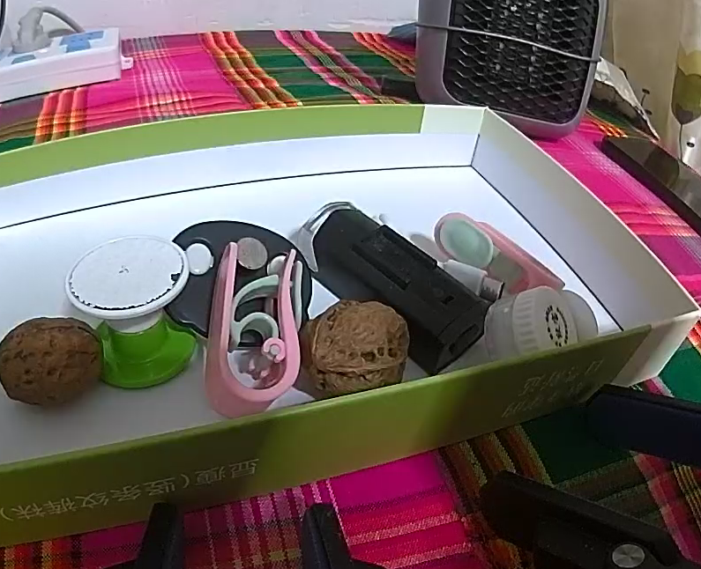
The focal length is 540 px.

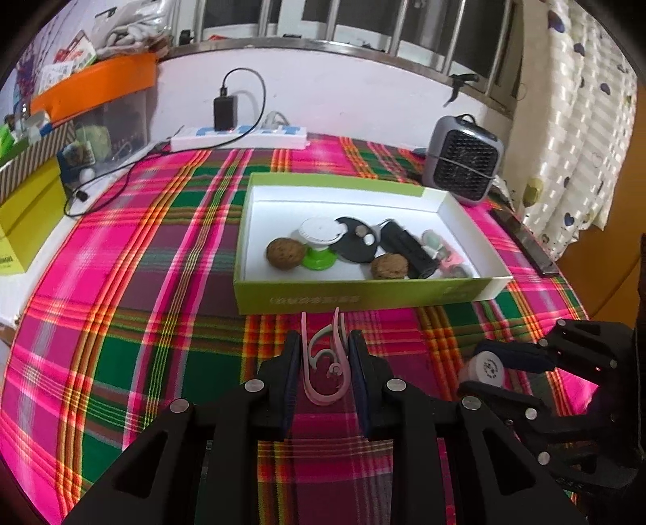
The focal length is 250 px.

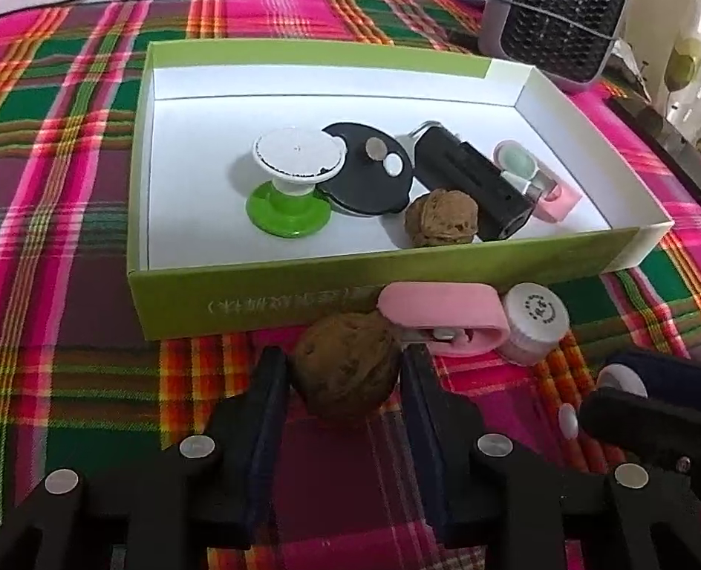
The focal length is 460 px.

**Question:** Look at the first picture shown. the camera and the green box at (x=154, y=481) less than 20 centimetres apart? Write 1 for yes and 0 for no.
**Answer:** 1

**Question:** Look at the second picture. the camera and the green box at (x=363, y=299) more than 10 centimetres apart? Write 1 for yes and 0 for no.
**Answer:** 1

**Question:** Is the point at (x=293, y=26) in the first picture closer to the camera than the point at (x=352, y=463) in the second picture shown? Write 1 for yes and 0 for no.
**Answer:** 0

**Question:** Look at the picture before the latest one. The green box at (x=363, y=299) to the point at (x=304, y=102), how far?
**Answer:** ~46.7 centimetres

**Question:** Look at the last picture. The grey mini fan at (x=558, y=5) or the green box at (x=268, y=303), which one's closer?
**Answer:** the green box

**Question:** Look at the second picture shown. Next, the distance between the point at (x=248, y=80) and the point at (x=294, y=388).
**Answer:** ~55.0 centimetres

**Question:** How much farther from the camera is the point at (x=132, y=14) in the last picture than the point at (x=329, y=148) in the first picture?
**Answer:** 5.0 centimetres

